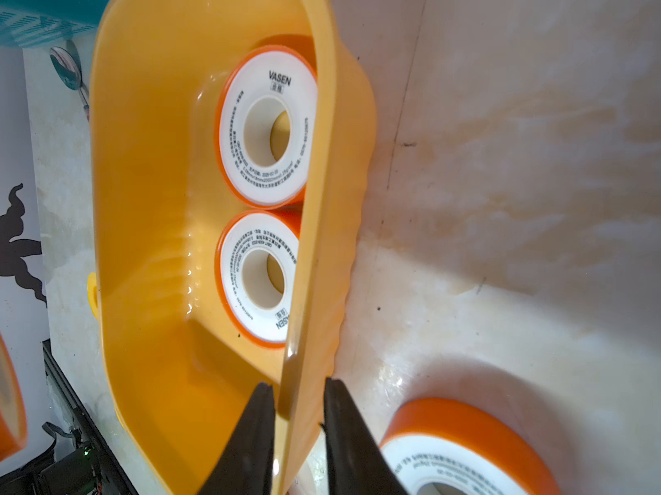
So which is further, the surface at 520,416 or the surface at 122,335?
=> The surface at 122,335.
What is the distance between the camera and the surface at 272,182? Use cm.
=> Around 13.9 cm.
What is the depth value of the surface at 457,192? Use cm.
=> Around 12.2 cm.
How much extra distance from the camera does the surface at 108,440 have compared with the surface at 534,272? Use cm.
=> Around 28.3 cm.
